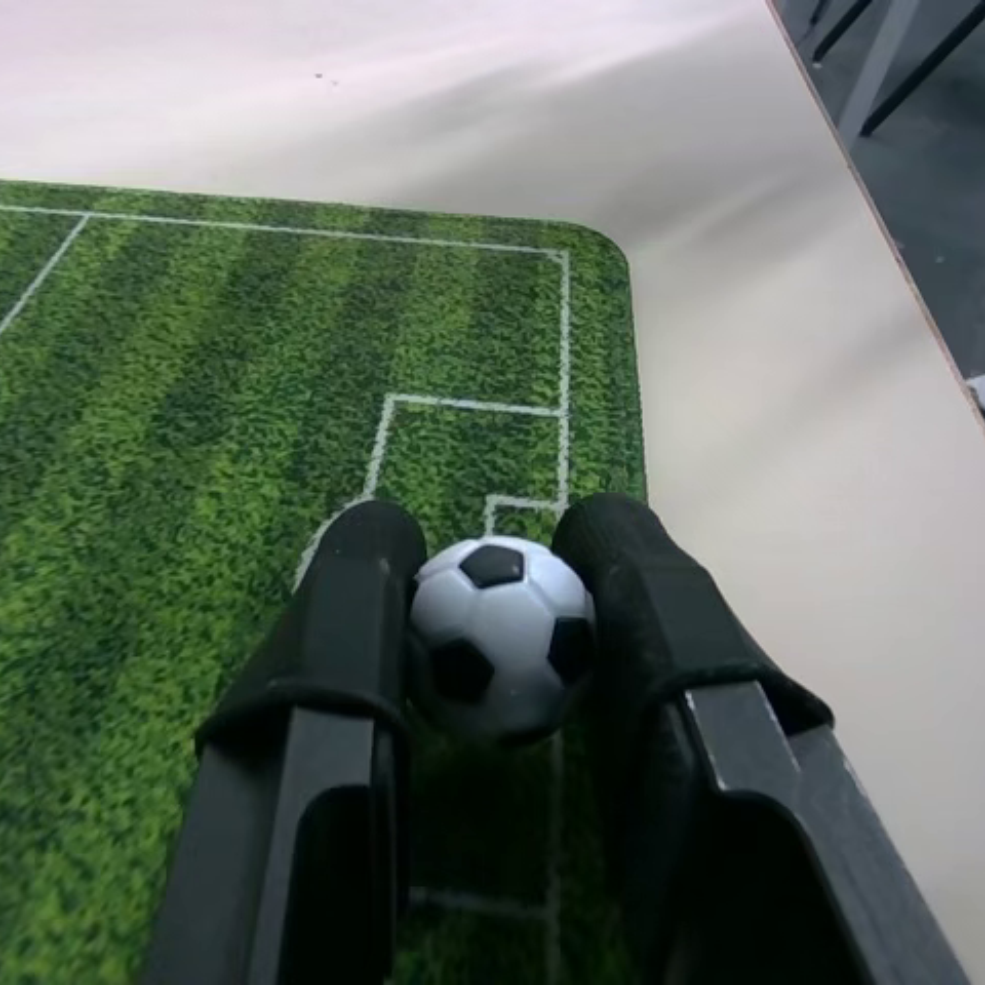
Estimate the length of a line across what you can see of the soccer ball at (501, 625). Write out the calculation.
True size ≈ 2.1 cm
Endpoints: (498, 743), (504, 538)
Apparent size = sqrt((504 - 498)^2 + (743 - 538)^2) = 205 px
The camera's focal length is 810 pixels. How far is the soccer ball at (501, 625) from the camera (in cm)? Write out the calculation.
Depth = focal length * true size / apparent size = 810 * 2.1 / 205 = 8.3 cm
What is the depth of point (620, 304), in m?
0.15
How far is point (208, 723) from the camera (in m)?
0.06
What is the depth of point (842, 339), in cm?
14.6
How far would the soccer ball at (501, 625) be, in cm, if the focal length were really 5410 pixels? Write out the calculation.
Depth = focal length * true size / apparent size = 5410 * 2.1 / 205 = 55.4 cm
